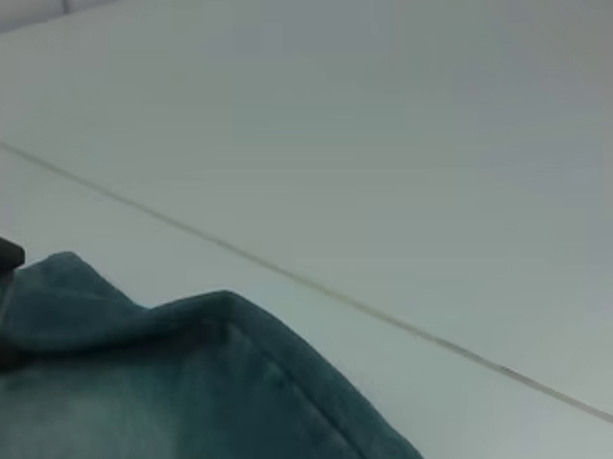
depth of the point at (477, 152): 0.684m
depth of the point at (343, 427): 0.416m
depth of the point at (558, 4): 0.940m
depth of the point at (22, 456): 0.418m
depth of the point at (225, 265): 0.564m
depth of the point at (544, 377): 0.473m
